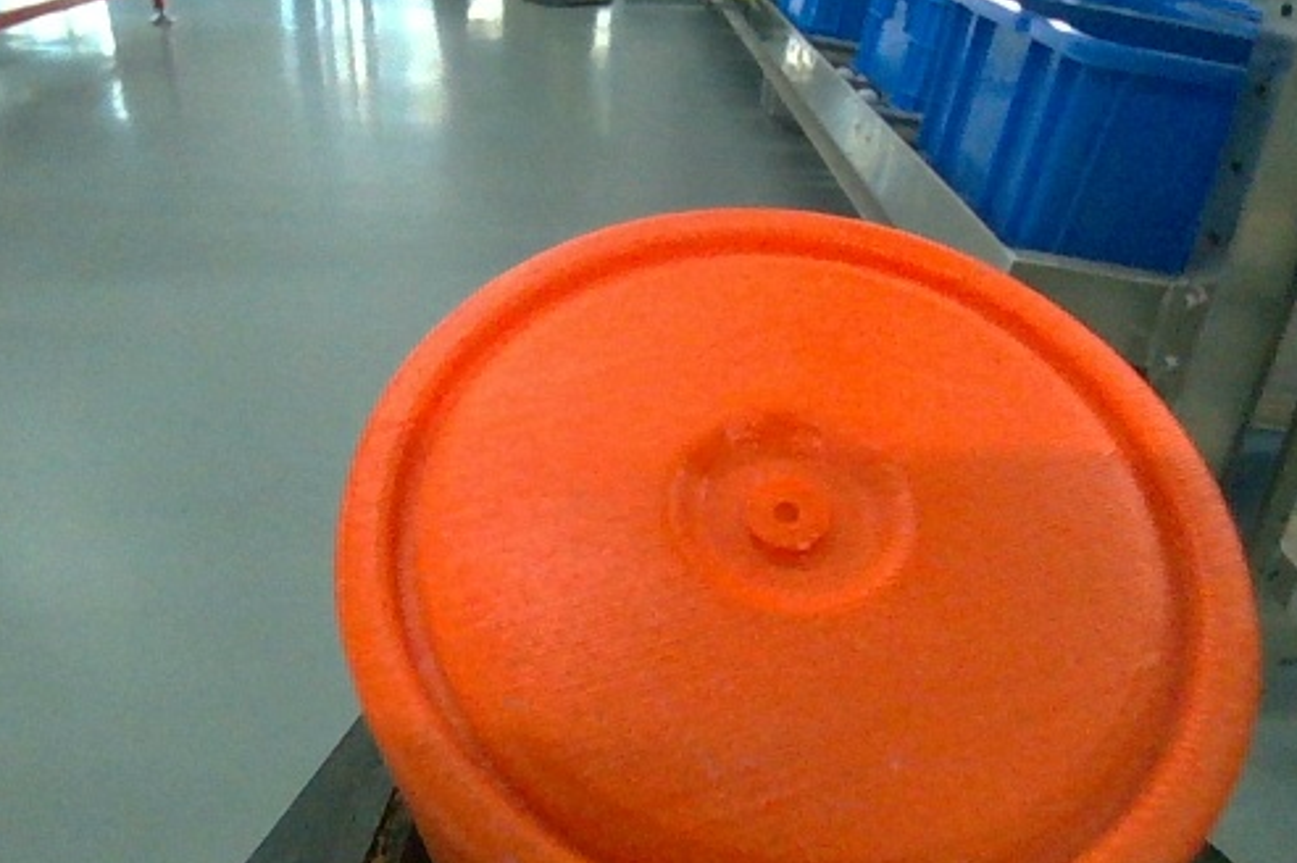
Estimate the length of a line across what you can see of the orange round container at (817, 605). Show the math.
True span: about 5.2 cm
Endpoints: (410, 802), (1180, 430)
Apparent span = sqrt((1180 - 410)^2 + (802 - 430)^2) = 855 px
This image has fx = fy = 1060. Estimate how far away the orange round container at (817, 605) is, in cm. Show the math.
Distance from the camera = focal length * true span / apparent span = 1060 * 5.2 / 855 = 6.4 cm
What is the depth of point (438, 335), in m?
0.066
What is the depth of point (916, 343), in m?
0.067
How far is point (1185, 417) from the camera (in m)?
0.788
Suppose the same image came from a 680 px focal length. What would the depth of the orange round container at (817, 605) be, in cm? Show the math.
Distance from the camera = focal length * true span / apparent span = 680 * 5.2 / 855 = 4.1 cm
